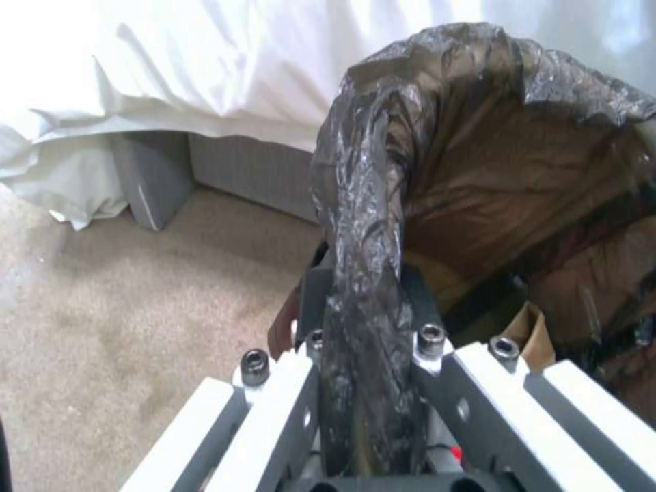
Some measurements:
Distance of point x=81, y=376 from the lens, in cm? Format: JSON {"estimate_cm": 53.2}
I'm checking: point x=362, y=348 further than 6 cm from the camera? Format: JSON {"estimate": true}
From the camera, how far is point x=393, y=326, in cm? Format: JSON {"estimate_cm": 9.7}
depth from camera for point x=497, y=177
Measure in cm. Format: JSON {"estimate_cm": 16.7}
